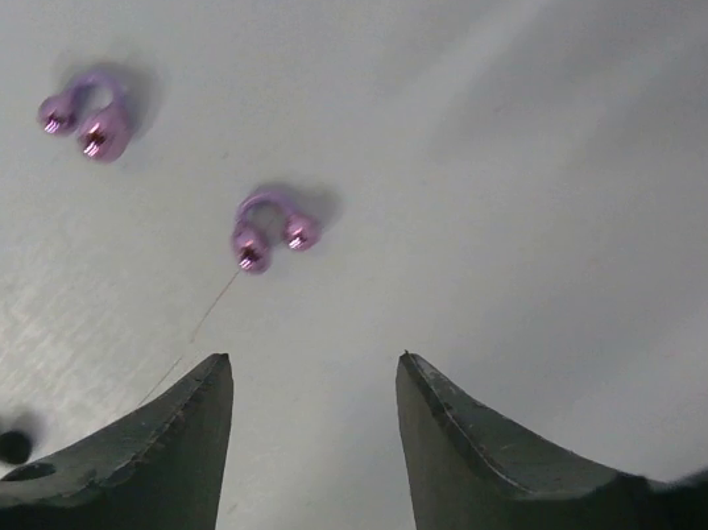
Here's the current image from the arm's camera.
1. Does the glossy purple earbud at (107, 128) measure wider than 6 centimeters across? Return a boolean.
false
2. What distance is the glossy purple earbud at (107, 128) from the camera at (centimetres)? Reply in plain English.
The glossy purple earbud at (107, 128) lies at roughly 17.7 centimeters from the camera.
